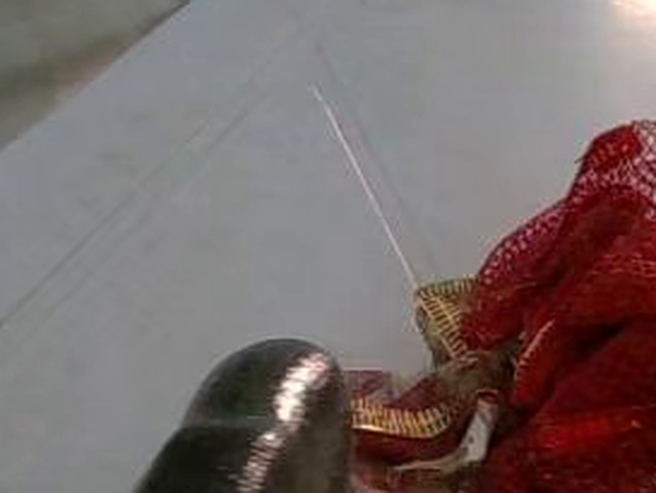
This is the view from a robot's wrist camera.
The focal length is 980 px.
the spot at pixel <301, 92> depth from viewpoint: 21.2 cm
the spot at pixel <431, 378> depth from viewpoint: 12.1 cm
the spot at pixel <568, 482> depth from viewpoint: 9.6 cm
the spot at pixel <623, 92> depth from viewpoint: 22.6 cm
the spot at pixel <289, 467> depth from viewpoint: 7.7 cm
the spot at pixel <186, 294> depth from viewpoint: 16.2 cm
